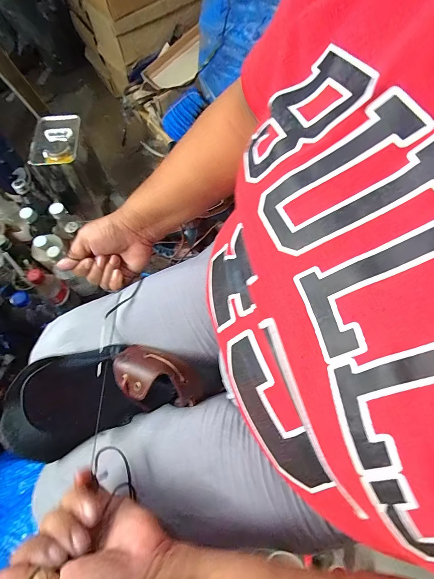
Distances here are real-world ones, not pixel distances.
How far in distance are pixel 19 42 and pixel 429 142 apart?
4.990ft

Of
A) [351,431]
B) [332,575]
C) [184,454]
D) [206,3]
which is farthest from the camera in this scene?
[206,3]

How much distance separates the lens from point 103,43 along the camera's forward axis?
87.3cm

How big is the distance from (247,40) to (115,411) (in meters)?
0.67

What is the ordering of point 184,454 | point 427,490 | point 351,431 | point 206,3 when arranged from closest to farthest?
point 427,490
point 351,431
point 184,454
point 206,3

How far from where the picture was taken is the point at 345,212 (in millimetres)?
148

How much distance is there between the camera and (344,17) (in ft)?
0.47

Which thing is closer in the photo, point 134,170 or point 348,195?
point 348,195

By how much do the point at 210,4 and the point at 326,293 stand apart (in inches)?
28.20

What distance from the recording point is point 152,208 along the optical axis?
36.3 cm

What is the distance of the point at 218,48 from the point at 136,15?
344 mm

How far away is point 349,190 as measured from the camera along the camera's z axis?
0.480 feet

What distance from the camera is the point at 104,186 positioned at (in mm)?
971

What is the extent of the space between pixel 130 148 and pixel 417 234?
103.6 cm

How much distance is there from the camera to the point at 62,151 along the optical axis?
0.72 meters

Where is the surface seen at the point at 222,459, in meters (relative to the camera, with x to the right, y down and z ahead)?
(0.005, 0.157, 0.282)

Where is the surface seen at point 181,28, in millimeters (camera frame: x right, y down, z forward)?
(-103, -741, 875)

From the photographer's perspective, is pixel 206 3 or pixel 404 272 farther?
pixel 206 3

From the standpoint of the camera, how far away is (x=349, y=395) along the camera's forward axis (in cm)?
13.8

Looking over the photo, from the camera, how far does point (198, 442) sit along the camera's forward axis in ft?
0.97

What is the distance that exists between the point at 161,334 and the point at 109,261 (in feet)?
0.41

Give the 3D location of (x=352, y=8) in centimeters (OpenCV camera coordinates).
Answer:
(6.1, -12.7, 14.1)

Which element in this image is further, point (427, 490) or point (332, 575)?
point (332, 575)
